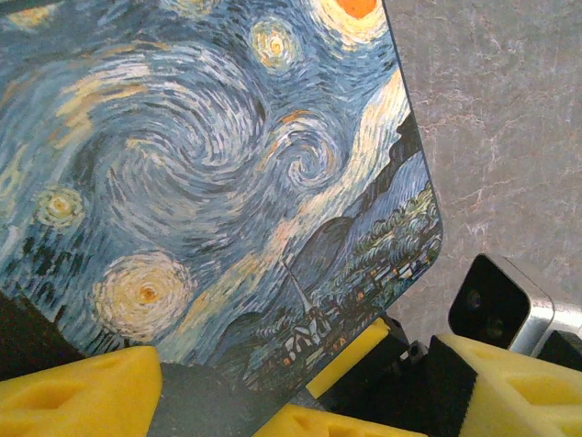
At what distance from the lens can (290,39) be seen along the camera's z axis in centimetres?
10.4

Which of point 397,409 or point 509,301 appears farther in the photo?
point 397,409

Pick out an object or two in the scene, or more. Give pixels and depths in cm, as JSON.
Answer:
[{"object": "starry-night tin", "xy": [200, 164], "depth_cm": 9.5}]

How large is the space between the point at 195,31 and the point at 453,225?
254mm

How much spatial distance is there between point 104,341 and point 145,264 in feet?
0.07

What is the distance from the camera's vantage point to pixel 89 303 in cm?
8.4

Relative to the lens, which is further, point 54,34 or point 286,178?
point 286,178

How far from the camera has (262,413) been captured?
115 mm

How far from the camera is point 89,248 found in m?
0.08

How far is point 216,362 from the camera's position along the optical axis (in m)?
0.10

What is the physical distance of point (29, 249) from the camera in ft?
0.25

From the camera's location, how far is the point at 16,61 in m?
0.07

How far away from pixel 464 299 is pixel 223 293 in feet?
0.41

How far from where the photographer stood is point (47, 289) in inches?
3.12

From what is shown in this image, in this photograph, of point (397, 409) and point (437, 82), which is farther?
point (437, 82)

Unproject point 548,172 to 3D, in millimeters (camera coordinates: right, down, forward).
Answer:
(259, -47, 364)

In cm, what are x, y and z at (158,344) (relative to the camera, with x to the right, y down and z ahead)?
(-3.5, 3.3, 9.5)

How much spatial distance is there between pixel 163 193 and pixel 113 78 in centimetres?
2.8
